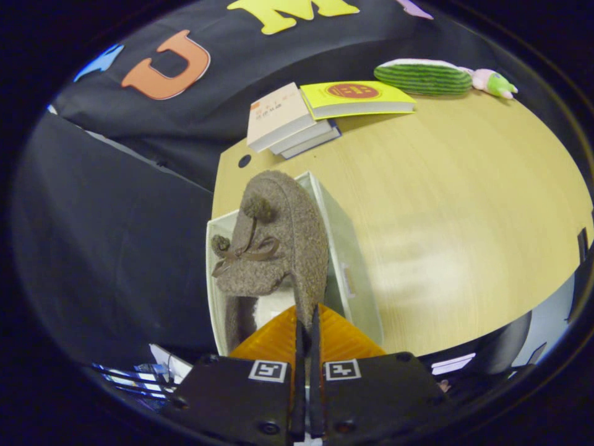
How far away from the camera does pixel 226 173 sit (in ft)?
2.355

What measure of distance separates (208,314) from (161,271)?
14.11 inches

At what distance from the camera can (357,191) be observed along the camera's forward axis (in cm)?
39.7

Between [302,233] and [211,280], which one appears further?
[211,280]

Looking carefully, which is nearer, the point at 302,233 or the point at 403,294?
the point at 302,233

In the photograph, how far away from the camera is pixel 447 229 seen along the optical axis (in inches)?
10.83

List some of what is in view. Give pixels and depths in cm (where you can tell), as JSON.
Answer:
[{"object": "desk", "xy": [460, 217], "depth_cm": 26.5}, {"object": "grey-brown felt shoe", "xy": [275, 248]}, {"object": "open white storage box", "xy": [358, 279]}, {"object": "green plush toy", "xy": [423, 76]}]

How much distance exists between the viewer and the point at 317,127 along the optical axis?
419 mm

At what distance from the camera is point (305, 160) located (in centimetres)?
50.4

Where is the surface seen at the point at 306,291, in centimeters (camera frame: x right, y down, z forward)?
(0.6, 5.2, 12.9)

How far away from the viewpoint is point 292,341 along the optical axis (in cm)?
9.3

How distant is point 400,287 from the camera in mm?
290

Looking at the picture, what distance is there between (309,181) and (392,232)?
19.6 cm

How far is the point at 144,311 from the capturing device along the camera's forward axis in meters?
0.635

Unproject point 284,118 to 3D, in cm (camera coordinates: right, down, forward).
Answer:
(-3.2, -27.8, 41.3)

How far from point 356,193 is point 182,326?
100.8 centimetres

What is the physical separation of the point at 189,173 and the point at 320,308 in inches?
42.38

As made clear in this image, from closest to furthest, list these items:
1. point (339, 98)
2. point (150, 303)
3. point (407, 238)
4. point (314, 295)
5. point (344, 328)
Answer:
1. point (344, 328)
2. point (314, 295)
3. point (407, 238)
4. point (339, 98)
5. point (150, 303)
